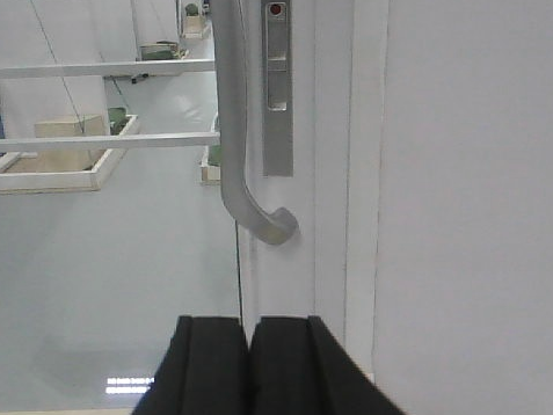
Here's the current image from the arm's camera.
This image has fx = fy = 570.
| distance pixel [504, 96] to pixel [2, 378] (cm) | 147.1 |
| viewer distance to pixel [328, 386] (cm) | 9.1 |
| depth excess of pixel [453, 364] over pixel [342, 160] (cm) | 11.3 |
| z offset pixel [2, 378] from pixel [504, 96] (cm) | 100.9 |
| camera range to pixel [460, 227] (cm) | 54.8 |
